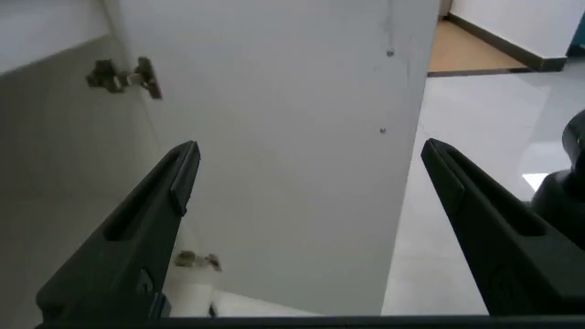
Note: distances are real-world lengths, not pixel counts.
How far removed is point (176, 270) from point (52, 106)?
1.356ft

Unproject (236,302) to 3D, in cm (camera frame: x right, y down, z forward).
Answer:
(-14.5, 35.0, 79.7)

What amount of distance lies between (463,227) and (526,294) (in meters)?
0.031

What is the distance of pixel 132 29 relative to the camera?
41.3 centimetres

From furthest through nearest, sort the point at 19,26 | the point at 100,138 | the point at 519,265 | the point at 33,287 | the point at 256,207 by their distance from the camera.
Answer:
1. the point at 256,207
2. the point at 100,138
3. the point at 33,287
4. the point at 19,26
5. the point at 519,265

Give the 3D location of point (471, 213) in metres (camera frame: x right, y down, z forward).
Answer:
(0.059, 0.014, 0.097)

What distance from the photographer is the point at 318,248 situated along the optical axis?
0.652 metres

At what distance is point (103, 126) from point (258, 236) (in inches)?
14.04

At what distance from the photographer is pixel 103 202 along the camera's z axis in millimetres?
584

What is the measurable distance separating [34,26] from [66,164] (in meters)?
0.326

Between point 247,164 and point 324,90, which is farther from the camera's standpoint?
point 247,164

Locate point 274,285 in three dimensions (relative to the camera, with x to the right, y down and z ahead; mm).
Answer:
(-40, 286, 744)

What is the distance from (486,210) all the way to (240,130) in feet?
1.469

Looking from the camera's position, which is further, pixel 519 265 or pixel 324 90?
pixel 324 90

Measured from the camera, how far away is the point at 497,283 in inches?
3.32

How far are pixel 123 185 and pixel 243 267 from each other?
0.315 metres

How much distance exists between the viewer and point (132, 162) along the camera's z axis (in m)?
0.537

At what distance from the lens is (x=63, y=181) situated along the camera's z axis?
57.4cm

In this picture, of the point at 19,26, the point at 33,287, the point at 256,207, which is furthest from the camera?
the point at 256,207

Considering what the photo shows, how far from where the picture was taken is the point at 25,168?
56.1 centimetres

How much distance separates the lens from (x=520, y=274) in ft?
0.246

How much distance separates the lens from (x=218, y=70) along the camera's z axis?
450 mm

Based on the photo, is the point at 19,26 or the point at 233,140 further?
the point at 233,140
